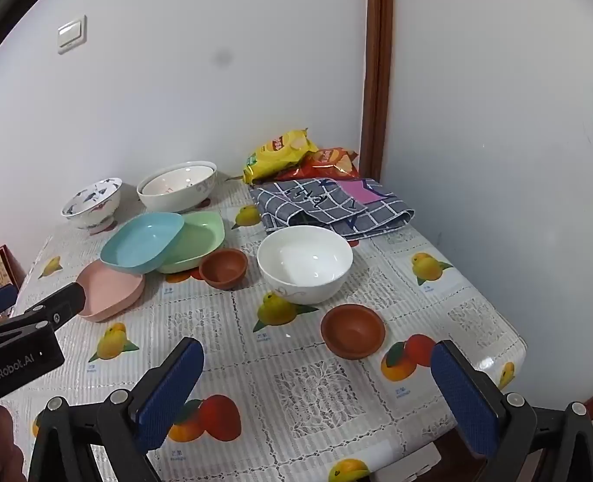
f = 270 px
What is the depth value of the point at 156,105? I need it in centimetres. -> Maybe 54 centimetres.
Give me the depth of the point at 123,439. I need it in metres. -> I'd say 0.04 metres.
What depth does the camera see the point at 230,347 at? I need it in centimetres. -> I'd say 29 centimetres.
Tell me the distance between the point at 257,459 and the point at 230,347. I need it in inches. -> I'd say 5 inches.
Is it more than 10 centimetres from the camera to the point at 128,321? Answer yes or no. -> yes
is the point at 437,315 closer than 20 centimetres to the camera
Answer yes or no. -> no
